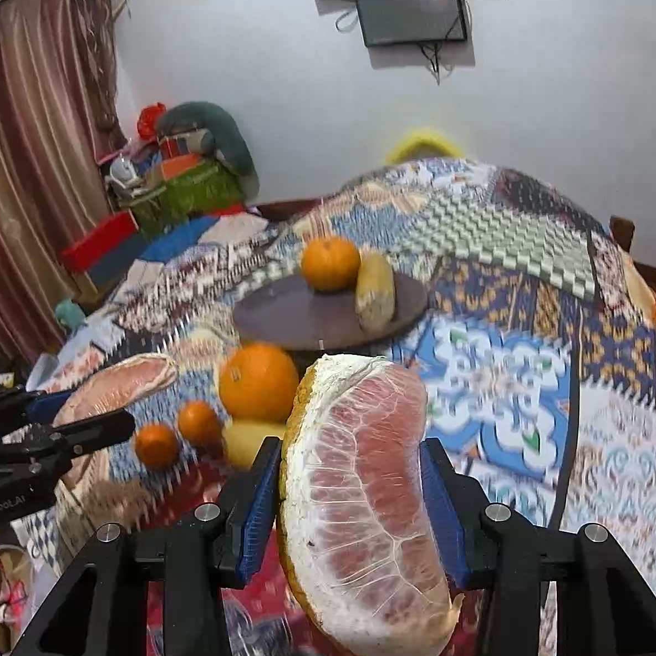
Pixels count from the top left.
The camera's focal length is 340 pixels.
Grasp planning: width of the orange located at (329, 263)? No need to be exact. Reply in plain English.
A grasp on the orange located at (329, 263) requires a jaw opening of about 66 millimeters.
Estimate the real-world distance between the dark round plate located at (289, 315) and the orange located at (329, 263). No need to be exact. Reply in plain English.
The distance of the dark round plate located at (289, 315) from the orange located at (329, 263) is about 71 millimeters.
